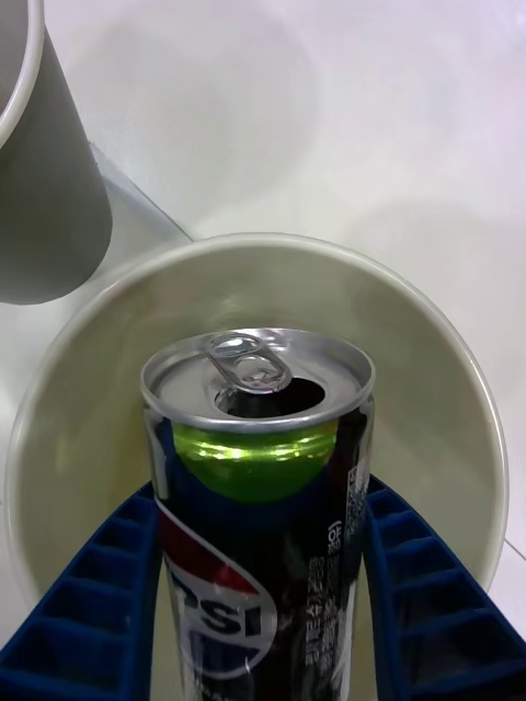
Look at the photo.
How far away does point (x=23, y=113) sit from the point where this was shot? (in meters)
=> Depth: 0.189 meters.
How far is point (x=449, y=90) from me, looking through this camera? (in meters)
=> It's 0.447 meters away.
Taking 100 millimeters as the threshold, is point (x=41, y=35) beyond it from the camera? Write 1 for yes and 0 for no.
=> 1
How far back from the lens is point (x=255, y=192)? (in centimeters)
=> Point (x=255, y=192) sits about 42.2 centimeters away.
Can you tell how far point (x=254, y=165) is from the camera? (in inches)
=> The depth is 16.7 inches.
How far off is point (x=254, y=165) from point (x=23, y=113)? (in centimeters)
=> Around 26.8 centimeters.
